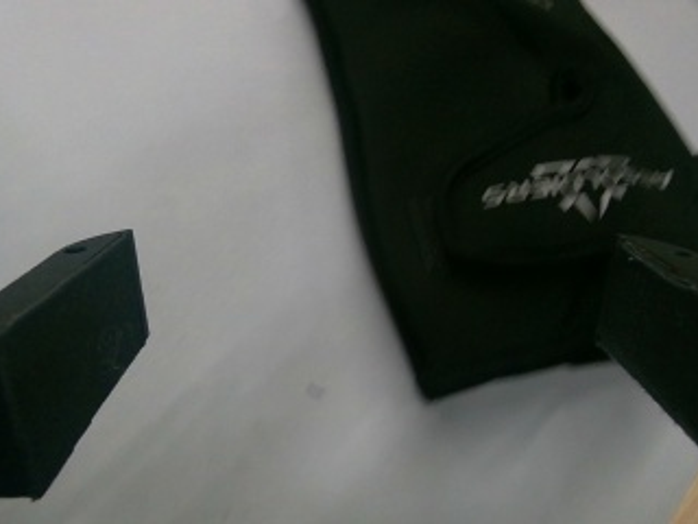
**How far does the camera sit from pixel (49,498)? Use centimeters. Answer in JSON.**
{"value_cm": 11.6}

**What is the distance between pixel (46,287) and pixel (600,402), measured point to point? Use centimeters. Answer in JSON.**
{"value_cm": 14.6}

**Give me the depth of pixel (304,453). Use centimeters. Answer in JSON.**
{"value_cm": 12.7}

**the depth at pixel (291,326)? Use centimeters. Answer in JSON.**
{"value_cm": 14.1}

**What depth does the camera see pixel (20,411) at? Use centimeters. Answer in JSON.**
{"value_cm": 5.5}

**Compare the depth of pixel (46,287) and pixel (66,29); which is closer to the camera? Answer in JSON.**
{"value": "pixel (46,287)"}

